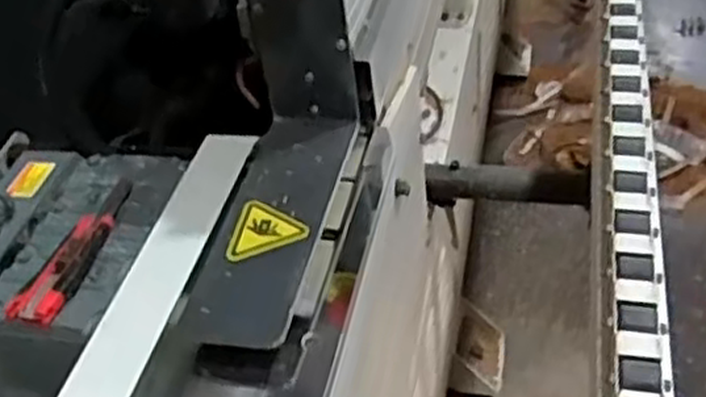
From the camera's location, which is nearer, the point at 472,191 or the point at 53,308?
the point at 53,308

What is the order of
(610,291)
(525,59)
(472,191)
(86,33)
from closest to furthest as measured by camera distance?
(610,291)
(86,33)
(472,191)
(525,59)

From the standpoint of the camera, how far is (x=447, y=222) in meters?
1.16

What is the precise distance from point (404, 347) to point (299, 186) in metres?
0.51

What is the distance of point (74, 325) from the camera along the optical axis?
0.67 m

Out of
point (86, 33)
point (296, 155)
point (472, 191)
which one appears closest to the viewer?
point (296, 155)

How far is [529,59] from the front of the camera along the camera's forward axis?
8.751 feet

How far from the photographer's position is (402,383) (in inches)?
44.21

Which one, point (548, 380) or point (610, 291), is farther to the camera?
point (548, 380)

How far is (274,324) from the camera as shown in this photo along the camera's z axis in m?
0.58

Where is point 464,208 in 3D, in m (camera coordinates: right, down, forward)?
(0.150, 0.013, 1.128)

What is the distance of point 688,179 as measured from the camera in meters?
2.17

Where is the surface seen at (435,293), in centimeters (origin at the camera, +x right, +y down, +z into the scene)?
(12.2, 14.0, 123.5)

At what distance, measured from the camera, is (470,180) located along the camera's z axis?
1.10 metres

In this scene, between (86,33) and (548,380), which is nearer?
(86,33)

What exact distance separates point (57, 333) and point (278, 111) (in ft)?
0.87

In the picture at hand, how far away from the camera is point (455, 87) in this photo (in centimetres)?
146.2

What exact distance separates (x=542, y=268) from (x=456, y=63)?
2.317 feet

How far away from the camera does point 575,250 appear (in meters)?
2.05

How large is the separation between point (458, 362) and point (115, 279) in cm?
103.7

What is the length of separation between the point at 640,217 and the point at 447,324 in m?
0.63

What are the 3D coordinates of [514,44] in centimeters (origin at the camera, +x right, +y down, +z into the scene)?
(51.4, -49.1, 267.0)

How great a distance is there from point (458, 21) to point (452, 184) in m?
0.56
